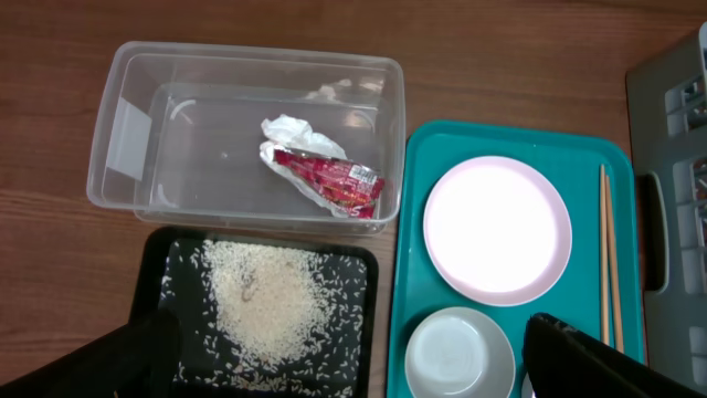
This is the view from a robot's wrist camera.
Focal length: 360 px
**The black tray near (166, 254) within 7 in of the fingers' ends? Write 1 for yes and 0 for no.**
0

